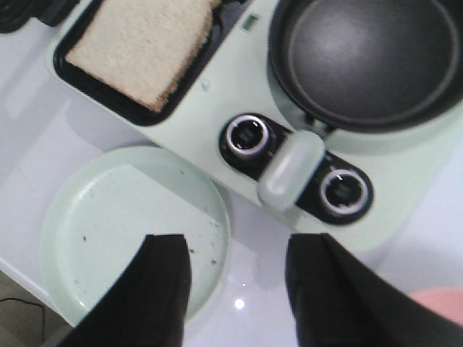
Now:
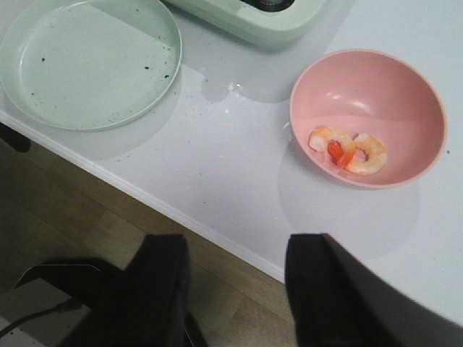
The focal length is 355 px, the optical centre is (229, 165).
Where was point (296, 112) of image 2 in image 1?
out of view
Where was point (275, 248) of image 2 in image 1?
out of view
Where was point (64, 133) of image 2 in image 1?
hidden
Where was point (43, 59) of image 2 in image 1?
[84, 238]
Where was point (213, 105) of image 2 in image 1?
[267, 299]
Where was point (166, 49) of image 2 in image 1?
[213, 225]
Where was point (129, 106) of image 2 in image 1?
hidden
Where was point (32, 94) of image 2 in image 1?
[76, 281]
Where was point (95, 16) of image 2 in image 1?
[136, 180]
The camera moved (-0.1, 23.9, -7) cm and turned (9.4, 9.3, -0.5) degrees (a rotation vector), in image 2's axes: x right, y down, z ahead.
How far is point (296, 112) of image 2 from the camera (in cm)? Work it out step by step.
Match in image 1: out of view, so can't triangulate
Estimated depth: about 32.6 cm
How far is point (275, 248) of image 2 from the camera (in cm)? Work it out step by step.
Match in image 1: out of view, so can't triangulate
Estimated depth: about 32.6 cm
